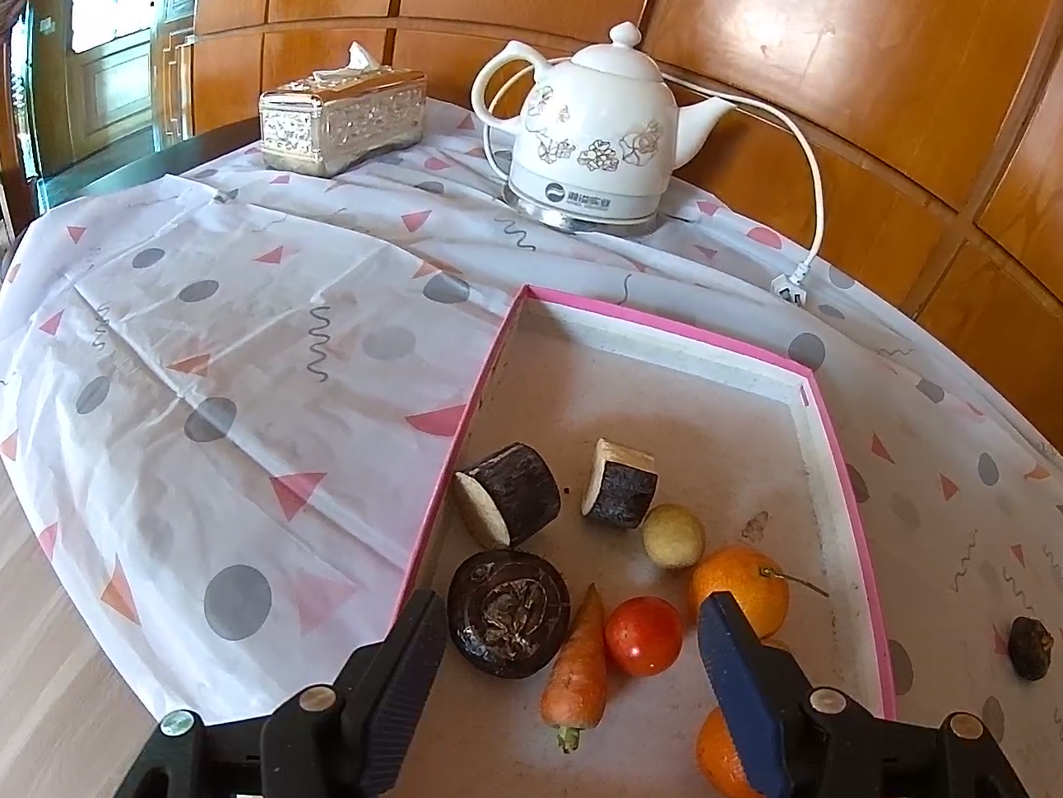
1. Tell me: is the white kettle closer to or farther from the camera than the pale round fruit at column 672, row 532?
farther
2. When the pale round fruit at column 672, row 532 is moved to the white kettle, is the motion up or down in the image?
up
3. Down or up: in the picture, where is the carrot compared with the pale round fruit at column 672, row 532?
down
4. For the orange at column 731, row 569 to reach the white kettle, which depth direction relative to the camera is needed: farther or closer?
farther
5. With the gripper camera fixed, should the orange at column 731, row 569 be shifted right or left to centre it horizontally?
left
